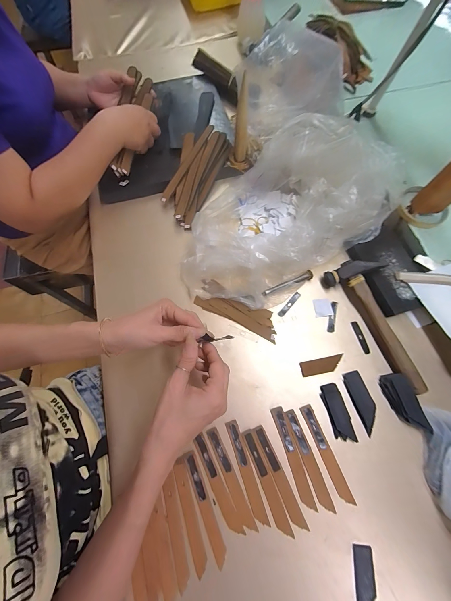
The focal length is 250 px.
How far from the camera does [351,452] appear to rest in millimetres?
357

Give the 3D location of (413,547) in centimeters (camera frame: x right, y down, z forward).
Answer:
(23.2, 30.5, 32.6)

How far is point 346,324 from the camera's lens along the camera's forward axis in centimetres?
41.4

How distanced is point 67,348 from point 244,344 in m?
0.25

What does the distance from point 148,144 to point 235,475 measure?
578 millimetres

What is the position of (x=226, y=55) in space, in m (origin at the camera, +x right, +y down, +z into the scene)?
(0.002, -0.659, 0.648)

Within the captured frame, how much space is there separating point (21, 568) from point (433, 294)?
1.830 feet

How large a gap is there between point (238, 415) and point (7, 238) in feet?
1.96

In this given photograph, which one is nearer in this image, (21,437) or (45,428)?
(21,437)

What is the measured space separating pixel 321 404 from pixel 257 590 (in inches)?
8.96

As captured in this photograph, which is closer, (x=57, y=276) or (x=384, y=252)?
(x=384, y=252)

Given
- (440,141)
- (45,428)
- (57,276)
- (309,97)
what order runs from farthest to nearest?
1. (57,276)
2. (440,141)
3. (309,97)
4. (45,428)

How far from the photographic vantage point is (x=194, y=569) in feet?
1.03

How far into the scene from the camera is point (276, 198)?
0.47 m

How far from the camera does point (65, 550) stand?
28.4 centimetres

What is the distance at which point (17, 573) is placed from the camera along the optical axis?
0.575ft

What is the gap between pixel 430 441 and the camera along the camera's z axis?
1.175 feet

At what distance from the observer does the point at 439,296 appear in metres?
0.40

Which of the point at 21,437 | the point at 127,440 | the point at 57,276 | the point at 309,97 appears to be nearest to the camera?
the point at 21,437

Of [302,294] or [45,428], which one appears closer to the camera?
[45,428]

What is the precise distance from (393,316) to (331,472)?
258 millimetres

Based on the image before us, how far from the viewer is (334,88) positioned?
434 millimetres

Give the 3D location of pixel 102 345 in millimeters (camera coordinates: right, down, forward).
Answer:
(-153, 55, 305)
